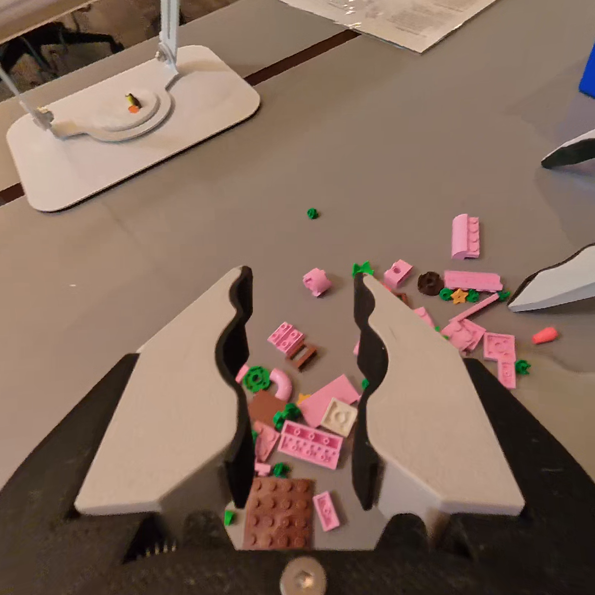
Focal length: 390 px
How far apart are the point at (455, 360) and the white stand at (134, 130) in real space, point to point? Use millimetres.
Just about 379 millimetres.

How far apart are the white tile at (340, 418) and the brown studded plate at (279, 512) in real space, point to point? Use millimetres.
Just about 55 millimetres.

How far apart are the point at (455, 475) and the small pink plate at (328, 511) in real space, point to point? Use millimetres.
Just about 141 millimetres.

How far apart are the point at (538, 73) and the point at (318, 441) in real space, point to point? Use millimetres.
Just about 368 millimetres.

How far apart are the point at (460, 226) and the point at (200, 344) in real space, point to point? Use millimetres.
Just about 219 millimetres.

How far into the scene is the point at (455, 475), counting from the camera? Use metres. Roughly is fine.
The point at (455, 475) sits about 0.06 metres away.

